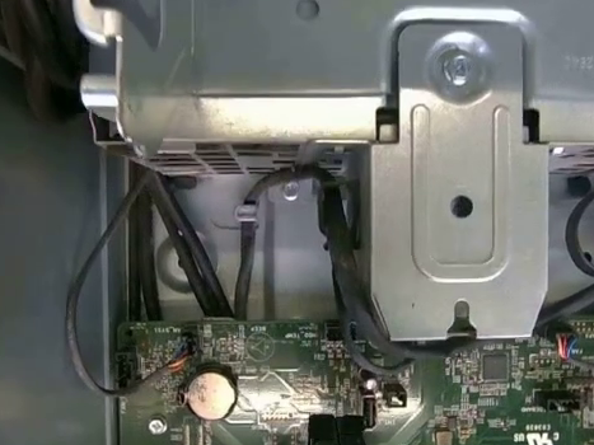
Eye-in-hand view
### What's the range from the camera to the folded grey sheet-metal bracket near (439, 260)? Roughly is fine. Spell it out.
one hundred thirty-three millimetres

### Nearer to camera: the point at (83, 20), or the point at (505, 370)?
the point at (83, 20)

### The folded grey sheet-metal bracket near (439, 260) and the point at (505, 370): distance? Roughly is fine. Spell it out.
one hundred twelve millimetres

